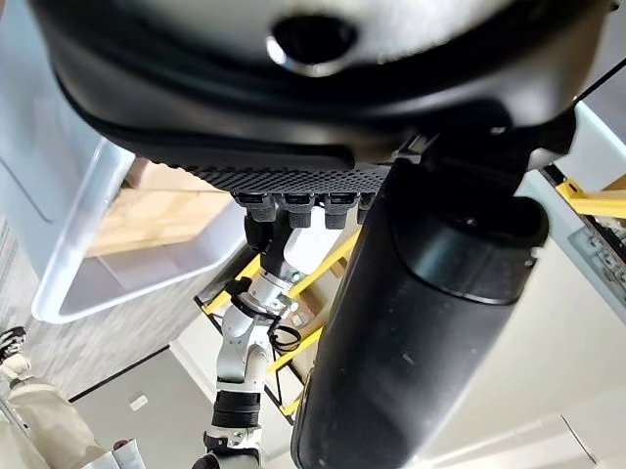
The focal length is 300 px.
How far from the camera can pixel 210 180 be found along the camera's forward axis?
93 mm

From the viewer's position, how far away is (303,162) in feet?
0.227

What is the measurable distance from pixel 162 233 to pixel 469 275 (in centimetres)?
66.2

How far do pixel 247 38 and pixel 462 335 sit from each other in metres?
0.080

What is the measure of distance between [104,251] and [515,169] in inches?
25.43

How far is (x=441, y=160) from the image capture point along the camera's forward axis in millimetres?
66

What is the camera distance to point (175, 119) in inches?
2.44

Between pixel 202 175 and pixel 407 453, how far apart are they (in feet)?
0.375

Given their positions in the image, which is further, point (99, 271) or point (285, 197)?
point (99, 271)

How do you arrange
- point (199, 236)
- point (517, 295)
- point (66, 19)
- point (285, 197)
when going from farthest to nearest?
point (199, 236) > point (285, 197) > point (517, 295) > point (66, 19)

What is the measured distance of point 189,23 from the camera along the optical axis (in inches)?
1.91

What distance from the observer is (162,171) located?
458 mm

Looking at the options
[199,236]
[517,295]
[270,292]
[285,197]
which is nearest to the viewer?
[517,295]

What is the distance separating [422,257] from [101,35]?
0.243 ft

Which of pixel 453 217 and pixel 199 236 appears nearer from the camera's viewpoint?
pixel 453 217

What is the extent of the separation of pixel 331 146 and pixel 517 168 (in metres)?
0.040

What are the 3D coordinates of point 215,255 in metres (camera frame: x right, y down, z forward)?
(-0.268, 0.021, 0.713)

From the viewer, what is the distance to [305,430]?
11.8 centimetres

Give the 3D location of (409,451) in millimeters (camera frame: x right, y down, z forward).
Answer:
(28, 70, 102)

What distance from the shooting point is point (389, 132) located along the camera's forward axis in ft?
0.204

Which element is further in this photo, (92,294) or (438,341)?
(92,294)

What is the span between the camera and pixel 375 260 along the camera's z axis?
0.076 meters

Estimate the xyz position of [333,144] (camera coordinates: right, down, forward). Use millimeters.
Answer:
(1, -22, 65)
